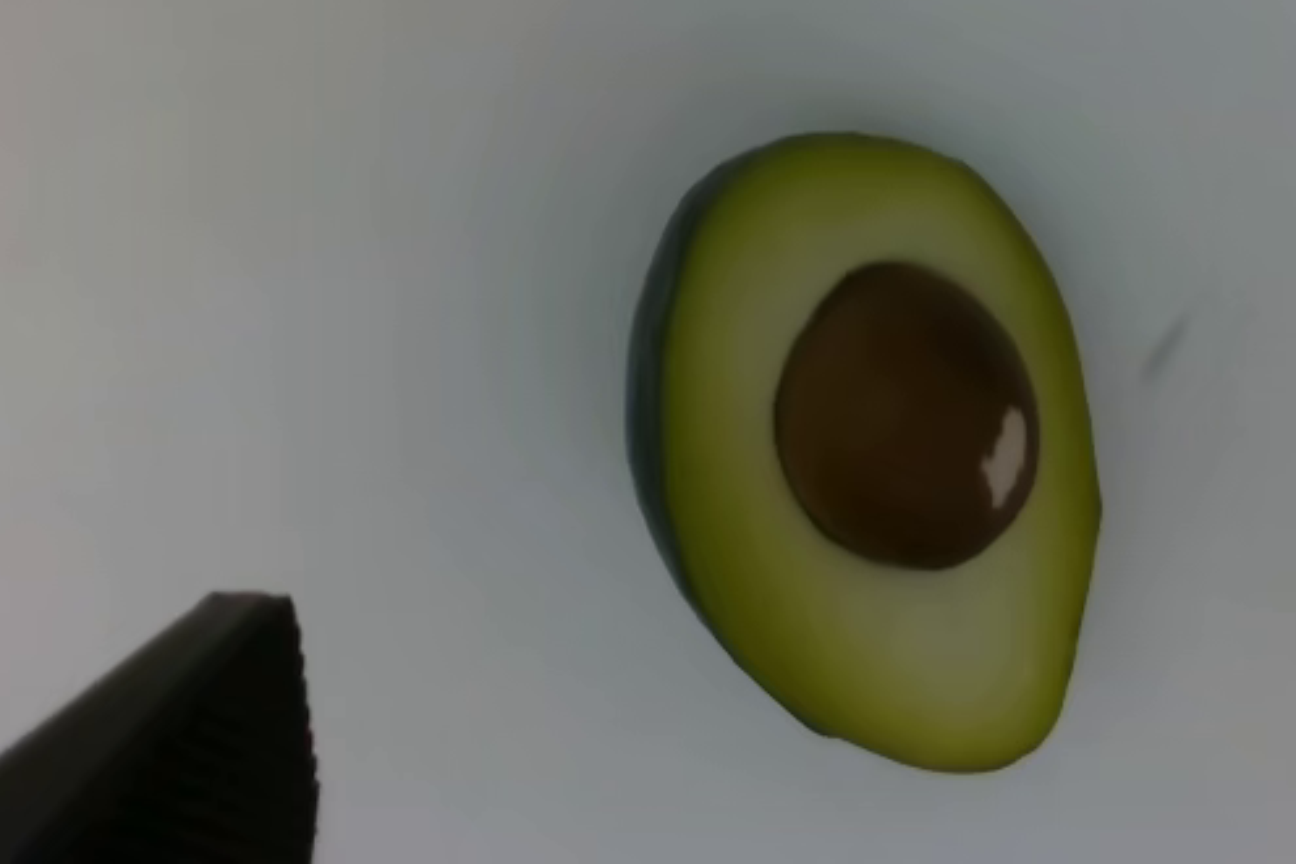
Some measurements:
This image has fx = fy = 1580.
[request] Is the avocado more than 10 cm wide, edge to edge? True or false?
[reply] false
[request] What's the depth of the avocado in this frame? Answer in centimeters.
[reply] around 19.6 cm
